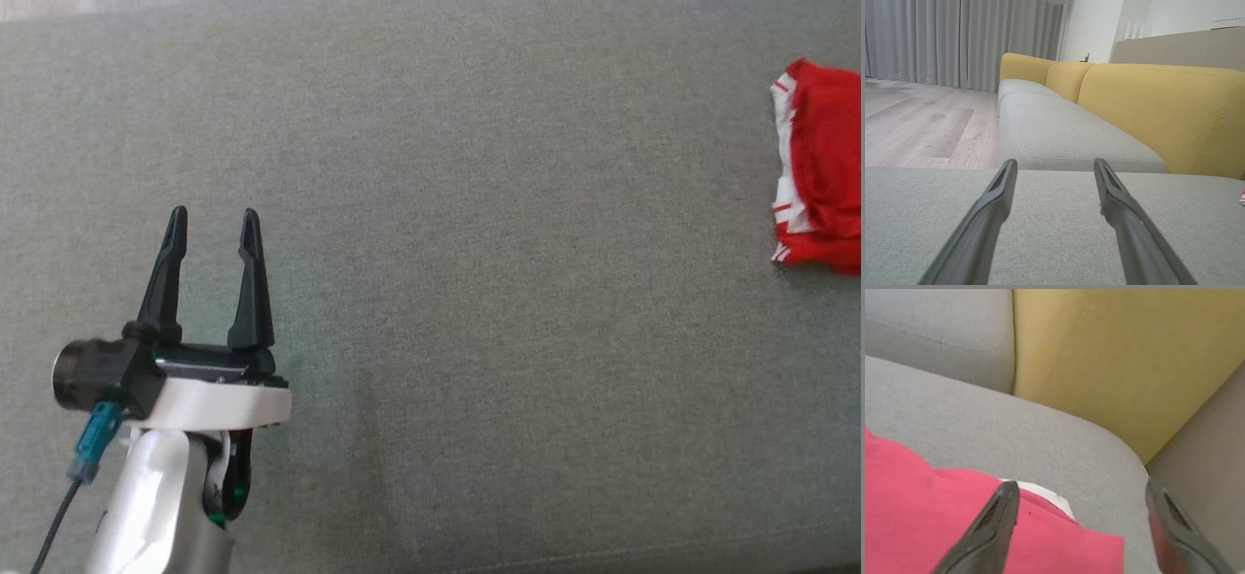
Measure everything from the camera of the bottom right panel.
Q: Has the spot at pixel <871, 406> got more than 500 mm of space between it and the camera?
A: no
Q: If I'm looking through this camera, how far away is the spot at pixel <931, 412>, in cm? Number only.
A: 31.9
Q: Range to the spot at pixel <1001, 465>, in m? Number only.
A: 0.302
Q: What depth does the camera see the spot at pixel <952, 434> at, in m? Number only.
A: 0.308
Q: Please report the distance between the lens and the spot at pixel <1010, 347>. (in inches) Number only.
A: 22.3
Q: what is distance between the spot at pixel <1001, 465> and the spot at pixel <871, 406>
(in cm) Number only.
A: 12.6
